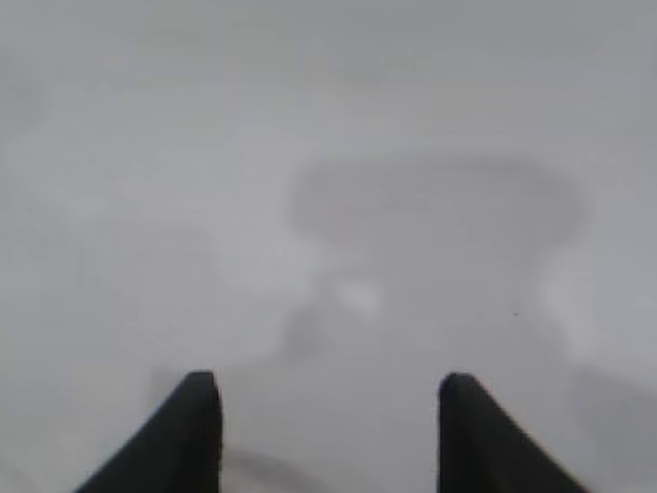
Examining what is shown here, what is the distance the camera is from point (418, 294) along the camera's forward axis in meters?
0.260

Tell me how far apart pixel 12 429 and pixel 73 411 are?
21 mm

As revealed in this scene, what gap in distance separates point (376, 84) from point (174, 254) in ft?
0.286

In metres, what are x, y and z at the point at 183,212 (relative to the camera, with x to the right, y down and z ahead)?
(-0.048, -0.011, 0.273)

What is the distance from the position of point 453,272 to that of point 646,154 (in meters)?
0.069

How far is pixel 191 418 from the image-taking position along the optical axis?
4.09 inches

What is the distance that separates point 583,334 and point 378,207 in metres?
0.074

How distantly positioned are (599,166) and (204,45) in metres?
0.135

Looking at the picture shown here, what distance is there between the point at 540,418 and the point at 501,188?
0.234 feet

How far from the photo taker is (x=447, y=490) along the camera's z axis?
0.372 feet

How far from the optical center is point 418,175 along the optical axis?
10.39 inches

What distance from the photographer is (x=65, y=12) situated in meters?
0.286

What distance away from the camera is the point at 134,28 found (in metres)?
0.282

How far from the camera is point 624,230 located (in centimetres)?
25.4

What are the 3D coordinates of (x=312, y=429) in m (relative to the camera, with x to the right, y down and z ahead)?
(-0.005, 0.057, 0.261)

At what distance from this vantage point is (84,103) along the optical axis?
28.2 cm

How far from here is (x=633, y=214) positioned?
0.254 meters

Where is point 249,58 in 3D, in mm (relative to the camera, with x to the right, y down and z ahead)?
(-26, -63, 275)
